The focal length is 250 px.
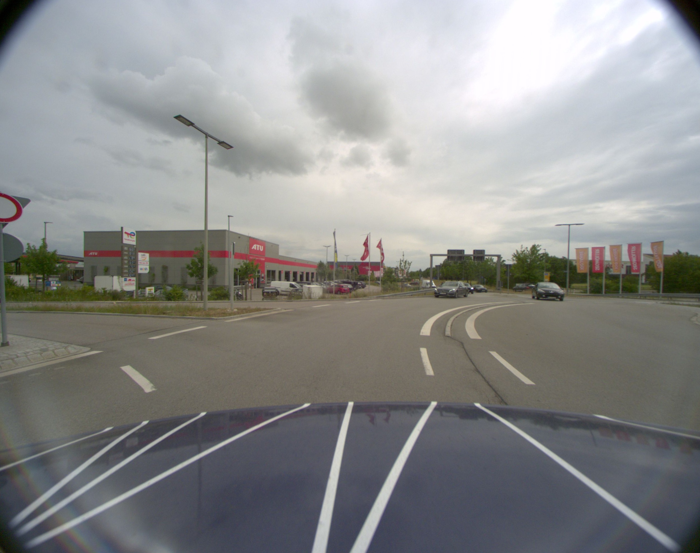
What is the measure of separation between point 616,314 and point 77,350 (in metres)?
20.7

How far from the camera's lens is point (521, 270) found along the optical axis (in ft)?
207

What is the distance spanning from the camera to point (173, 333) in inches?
296

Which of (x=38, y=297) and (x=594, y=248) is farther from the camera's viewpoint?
(x=594, y=248)

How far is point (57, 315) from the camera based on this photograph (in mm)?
12100

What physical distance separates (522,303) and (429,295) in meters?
8.20

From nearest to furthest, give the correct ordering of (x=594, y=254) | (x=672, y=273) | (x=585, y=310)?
(x=585, y=310)
(x=594, y=254)
(x=672, y=273)

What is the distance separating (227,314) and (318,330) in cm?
520

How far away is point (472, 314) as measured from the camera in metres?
11.7

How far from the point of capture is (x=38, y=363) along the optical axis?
4.61m

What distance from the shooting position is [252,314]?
35.1 feet

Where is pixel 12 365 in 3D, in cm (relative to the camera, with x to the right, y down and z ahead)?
(-603, 153, 437)

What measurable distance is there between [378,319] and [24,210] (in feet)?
31.6

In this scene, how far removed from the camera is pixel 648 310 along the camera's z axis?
14.4 m

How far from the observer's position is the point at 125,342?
6511 millimetres

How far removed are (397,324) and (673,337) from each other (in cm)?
769

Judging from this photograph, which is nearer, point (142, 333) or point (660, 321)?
point (142, 333)

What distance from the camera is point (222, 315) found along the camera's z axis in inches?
399

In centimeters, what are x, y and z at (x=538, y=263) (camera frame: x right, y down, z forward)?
(3977, -325, 5235)

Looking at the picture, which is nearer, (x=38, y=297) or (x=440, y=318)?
(x=440, y=318)

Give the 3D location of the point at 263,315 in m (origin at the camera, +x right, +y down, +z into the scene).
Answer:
(-3.84, 1.57, 10.77)

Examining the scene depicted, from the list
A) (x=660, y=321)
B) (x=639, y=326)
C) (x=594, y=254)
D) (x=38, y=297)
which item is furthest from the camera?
(x=594, y=254)

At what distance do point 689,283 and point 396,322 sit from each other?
7219 cm
